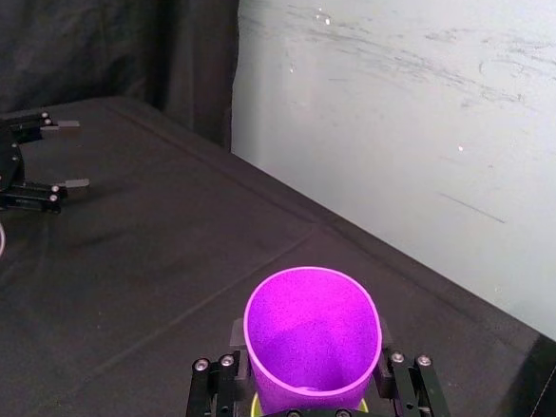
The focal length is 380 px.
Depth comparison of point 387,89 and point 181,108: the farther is point 181,108.
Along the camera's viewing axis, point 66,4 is 64.1 cm out.
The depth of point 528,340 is 34.4 cm.
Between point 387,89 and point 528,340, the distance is 46.4 cm.
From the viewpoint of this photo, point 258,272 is 39.8 cm away.
